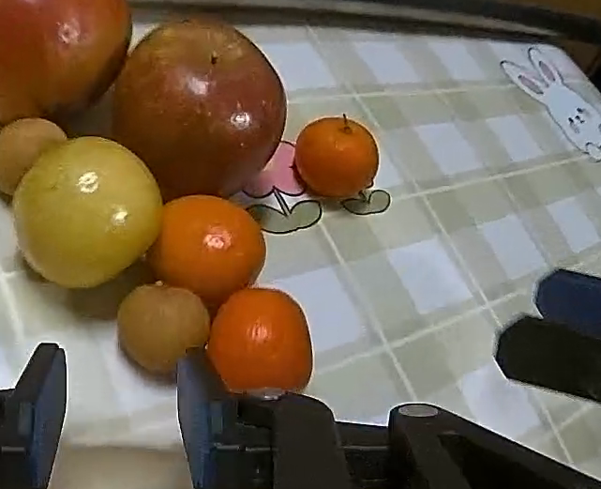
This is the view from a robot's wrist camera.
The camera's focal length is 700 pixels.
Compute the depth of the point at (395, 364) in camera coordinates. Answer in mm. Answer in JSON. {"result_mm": 269}
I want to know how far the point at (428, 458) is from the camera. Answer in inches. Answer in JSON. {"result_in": 3.5}
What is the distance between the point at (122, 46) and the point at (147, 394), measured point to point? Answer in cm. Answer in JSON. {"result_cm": 12.2}
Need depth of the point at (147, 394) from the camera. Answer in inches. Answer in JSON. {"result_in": 8.5}
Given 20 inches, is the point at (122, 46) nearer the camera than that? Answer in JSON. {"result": true}
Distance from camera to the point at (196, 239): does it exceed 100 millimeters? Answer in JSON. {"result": true}
